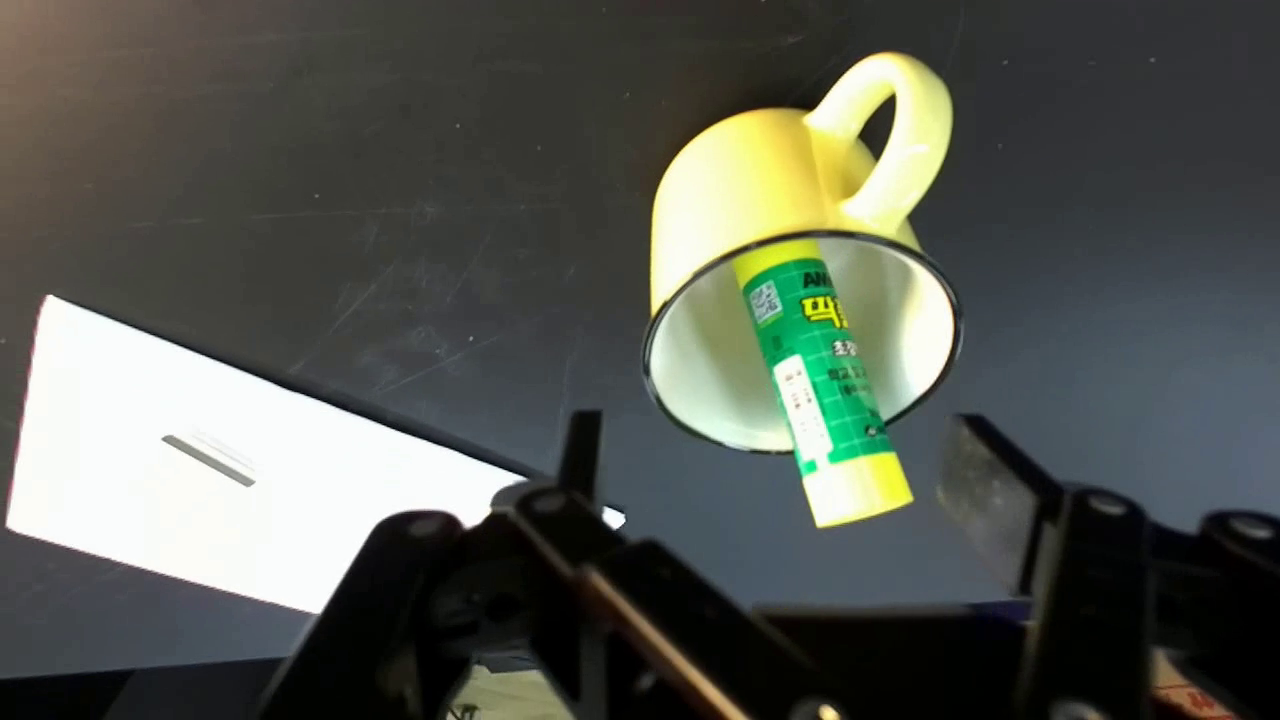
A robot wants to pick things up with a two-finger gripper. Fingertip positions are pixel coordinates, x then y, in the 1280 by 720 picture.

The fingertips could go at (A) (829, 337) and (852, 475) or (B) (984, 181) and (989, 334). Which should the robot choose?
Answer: A

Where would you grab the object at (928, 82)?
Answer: [[776, 464], [913, 444]]

